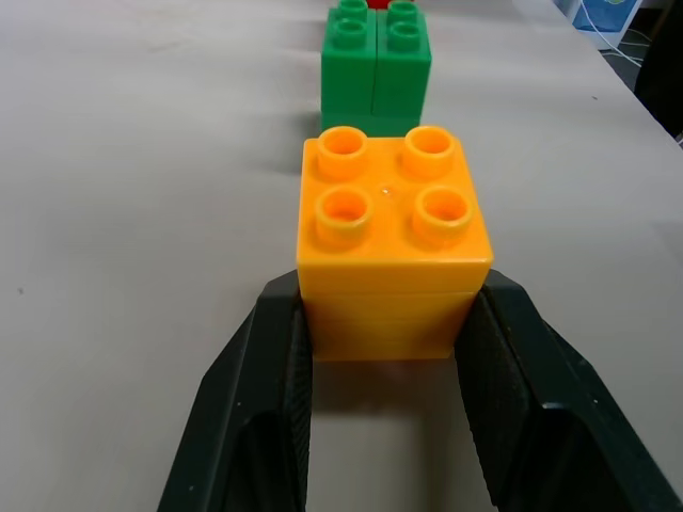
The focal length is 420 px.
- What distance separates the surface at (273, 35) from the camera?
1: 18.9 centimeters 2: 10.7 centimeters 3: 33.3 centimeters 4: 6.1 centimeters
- 1: 18.9 centimeters
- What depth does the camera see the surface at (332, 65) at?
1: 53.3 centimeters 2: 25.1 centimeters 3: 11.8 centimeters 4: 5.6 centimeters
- 3: 11.8 centimeters
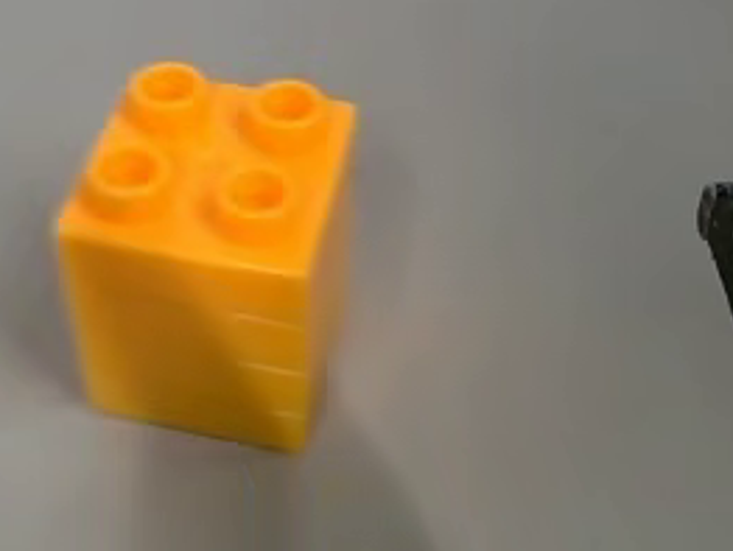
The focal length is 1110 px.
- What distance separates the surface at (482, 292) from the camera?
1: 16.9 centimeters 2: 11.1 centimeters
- 1: 16.9 centimeters
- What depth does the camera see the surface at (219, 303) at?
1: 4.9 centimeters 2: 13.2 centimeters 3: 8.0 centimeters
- 2: 13.2 centimeters
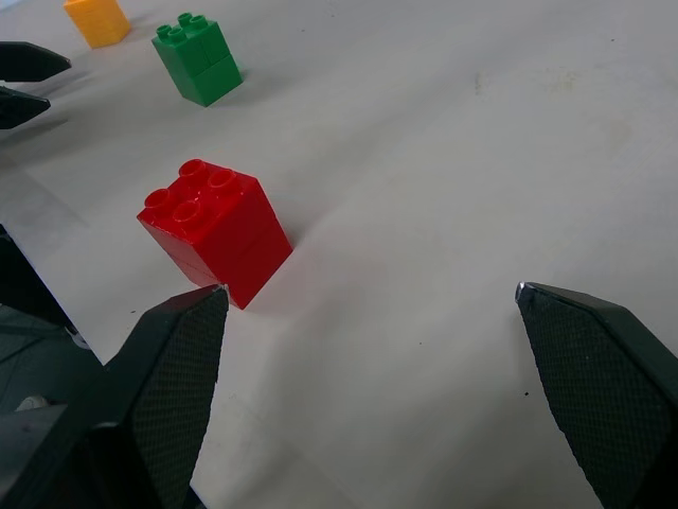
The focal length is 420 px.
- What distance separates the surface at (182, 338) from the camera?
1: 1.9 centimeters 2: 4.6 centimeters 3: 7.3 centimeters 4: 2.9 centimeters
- 3: 7.3 centimeters
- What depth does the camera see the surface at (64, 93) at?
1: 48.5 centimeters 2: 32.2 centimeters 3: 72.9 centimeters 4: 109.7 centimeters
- 2: 32.2 centimeters
